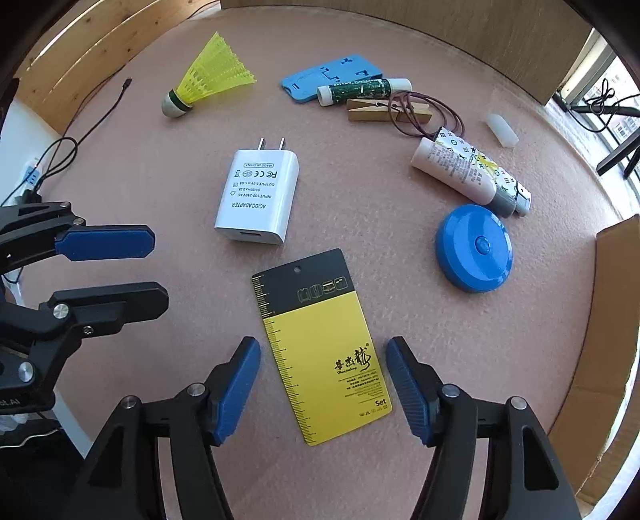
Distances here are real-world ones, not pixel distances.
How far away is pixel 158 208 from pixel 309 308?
0.127 m

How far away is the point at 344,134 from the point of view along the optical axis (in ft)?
0.465

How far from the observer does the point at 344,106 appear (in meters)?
0.146

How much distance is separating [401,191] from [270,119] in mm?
105

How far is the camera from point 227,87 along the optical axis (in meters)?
0.144

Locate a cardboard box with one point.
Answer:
(612, 340)

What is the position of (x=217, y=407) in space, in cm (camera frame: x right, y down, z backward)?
(-3.4, 4.3, -6.9)

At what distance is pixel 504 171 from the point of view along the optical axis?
0.402 ft

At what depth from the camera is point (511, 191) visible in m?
0.120

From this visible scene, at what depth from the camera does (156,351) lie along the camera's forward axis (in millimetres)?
126

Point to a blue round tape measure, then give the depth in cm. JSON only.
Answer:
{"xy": [474, 252], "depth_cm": 11.2}

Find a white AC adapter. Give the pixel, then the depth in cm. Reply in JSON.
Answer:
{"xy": [258, 202], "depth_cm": 11.2}

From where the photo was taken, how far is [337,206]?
0.134m

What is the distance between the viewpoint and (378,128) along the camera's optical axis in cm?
14.2

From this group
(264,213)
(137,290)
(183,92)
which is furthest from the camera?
(183,92)

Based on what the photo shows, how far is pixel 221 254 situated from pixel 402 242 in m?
0.102

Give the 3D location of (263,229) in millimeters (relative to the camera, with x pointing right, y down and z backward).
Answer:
(-26, -22, -110)

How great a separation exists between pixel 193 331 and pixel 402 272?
12.2cm

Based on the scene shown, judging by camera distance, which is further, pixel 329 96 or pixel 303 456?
pixel 329 96

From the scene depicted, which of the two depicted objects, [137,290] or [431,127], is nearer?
[137,290]
